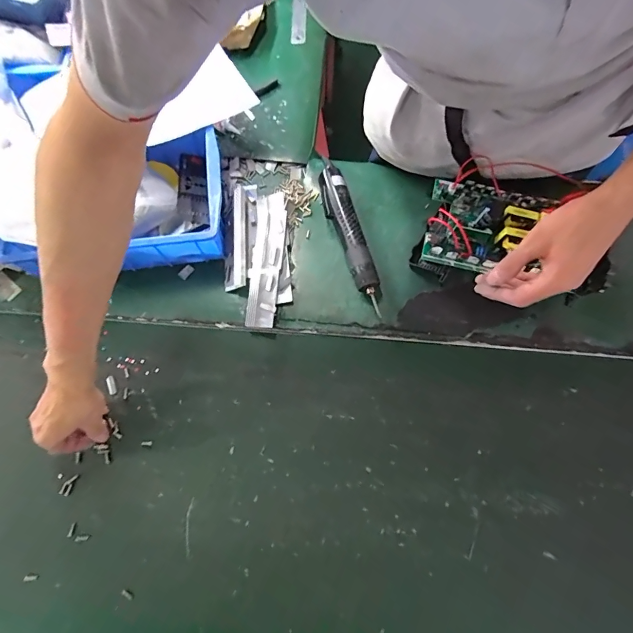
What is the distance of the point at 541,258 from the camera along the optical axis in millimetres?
376

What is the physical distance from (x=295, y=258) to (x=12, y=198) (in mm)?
444

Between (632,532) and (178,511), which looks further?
(632,532)

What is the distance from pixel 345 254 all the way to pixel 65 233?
0.346 meters

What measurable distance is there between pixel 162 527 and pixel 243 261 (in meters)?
0.364

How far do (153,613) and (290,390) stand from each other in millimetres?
306

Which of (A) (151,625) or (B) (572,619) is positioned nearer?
(A) (151,625)

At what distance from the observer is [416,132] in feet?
1.665

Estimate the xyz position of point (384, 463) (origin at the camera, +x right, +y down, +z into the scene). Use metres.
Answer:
(0.088, 0.192, 0.499)

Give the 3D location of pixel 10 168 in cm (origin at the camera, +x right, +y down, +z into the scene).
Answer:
(-46.0, -22.3, 57.6)

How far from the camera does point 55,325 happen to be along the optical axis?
1.167 ft

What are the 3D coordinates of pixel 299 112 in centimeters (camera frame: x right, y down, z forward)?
(-2.8, -34.4, 64.5)

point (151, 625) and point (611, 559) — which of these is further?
point (611, 559)

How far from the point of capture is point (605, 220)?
337 millimetres

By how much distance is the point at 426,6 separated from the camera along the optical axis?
0.805 feet

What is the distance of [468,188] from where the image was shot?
53.8cm

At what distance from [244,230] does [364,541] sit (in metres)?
0.448

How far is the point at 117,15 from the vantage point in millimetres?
223

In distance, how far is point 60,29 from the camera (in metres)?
0.558

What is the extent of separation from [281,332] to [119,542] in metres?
0.334

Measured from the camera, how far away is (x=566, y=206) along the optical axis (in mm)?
356
